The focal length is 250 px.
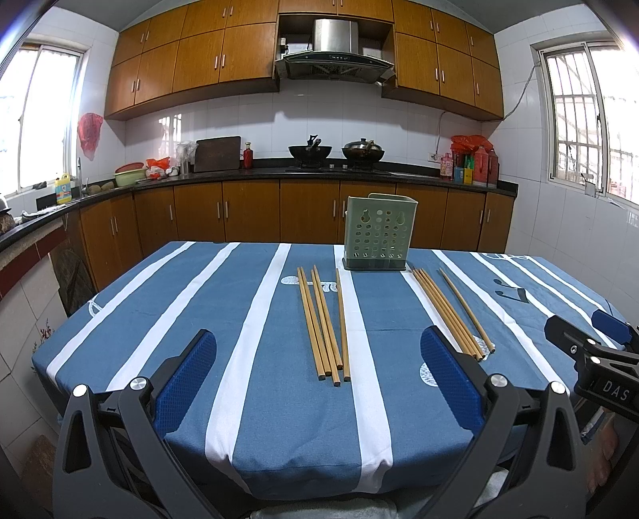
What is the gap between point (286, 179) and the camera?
1504 millimetres

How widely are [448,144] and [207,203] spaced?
2.189 metres

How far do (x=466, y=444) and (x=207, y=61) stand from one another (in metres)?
2.260

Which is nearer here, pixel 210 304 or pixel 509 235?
pixel 210 304

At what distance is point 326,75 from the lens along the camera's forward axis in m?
1.615

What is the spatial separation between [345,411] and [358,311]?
0.564 feet

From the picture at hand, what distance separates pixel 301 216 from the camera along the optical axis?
63.13 inches

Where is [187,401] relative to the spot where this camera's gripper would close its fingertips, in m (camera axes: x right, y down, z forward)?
(-0.052, 0.022, -0.055)

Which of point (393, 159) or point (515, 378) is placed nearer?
point (515, 378)

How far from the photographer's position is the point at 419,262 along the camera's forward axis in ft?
1.766

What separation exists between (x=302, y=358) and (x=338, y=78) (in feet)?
7.149

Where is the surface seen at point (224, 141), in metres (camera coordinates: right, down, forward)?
(-0.810, -1.015, 1.842)

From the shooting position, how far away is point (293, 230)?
5.365 feet

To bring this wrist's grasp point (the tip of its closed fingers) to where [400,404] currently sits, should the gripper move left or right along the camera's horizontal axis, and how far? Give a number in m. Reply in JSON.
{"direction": "right", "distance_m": 0.079}

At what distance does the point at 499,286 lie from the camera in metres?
0.427

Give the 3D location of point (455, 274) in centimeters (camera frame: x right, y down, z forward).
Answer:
(30.1, 3.3, 48.7)

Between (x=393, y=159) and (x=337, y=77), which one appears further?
(x=393, y=159)

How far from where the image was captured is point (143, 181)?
1.634m

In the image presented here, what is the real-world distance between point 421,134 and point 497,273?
1.938m

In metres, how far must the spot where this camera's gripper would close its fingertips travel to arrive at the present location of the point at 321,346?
0.160

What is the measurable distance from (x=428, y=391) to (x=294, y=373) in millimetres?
143

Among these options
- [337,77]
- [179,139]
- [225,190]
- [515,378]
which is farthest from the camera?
[179,139]

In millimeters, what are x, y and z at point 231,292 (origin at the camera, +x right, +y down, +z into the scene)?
(-145, 55, 388)

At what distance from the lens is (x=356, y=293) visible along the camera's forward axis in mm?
406

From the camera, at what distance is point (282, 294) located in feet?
1.283

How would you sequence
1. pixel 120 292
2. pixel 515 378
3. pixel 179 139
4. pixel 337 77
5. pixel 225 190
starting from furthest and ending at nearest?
pixel 179 139 → pixel 337 77 → pixel 225 190 → pixel 120 292 → pixel 515 378

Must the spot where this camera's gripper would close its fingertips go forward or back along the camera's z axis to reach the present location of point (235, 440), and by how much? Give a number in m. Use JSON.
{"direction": "forward", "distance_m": 0.027}
